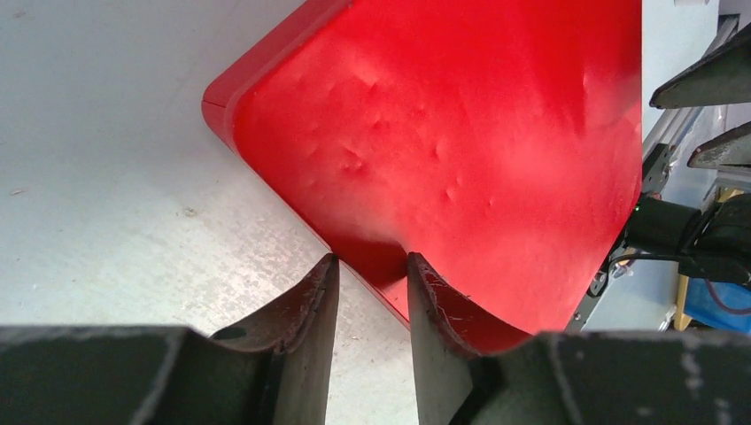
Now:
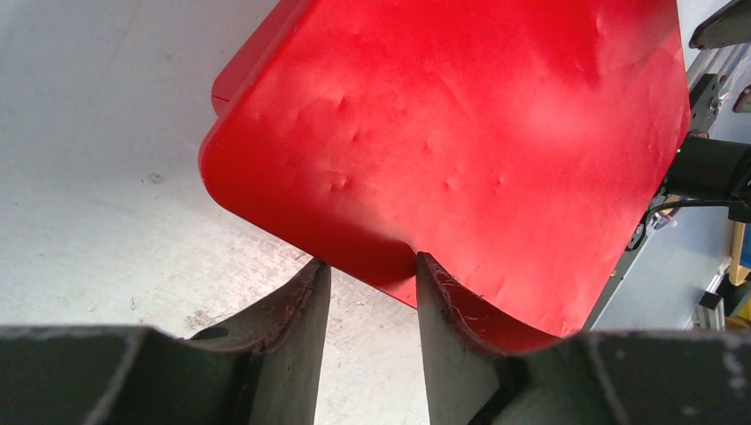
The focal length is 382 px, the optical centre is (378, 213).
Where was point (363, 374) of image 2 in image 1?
[350, 408]
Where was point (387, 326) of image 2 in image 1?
[377, 361]
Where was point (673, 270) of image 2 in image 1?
[628, 316]
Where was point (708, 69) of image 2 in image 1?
[661, 139]
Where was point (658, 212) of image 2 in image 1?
[618, 263]
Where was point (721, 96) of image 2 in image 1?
[671, 163]
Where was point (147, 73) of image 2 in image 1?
[197, 117]
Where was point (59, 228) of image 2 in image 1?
[95, 256]
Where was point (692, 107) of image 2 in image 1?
[647, 172]
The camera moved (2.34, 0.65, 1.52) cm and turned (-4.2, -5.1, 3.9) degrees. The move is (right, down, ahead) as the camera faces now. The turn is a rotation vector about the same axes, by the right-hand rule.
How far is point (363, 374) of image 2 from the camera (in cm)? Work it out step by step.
Match in image 1: (350, 408)
Lens distortion: small
With the camera's turn undone = (350, 408) rotated by (4.2, 5.1, -3.9) degrees = (396, 374)
Shift in x = 396 - 363 = 33 px
Pixels from centre = 396 - 378 = 18 px
Depth = (focal length × move right - pixels from centre × move ahead) / shift = (382 × 2.34 - 18 × 1.52) / 33 = (893.88 - 27.36) / 33 = 866.52 / 33 = 26.3 cm
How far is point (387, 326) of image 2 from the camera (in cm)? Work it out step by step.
Match in image 1: (377, 361)
Lens distortion: small
With the camera's turn undone = (377, 361) rotated by (4.2, 5.1, -3.9) degrees = (420, 329)
Shift in x = 420 - 387 = 33 px
Pixels from centre = 420 - 378 = 42 px
Depth = (focal length × move right - pixels from centre × move ahead) / shift = (382 × 2.34 - 42 × 1.52) / 33 = (893.88 - 63.84) / 33 = 830.04 / 33 = 25.2 cm
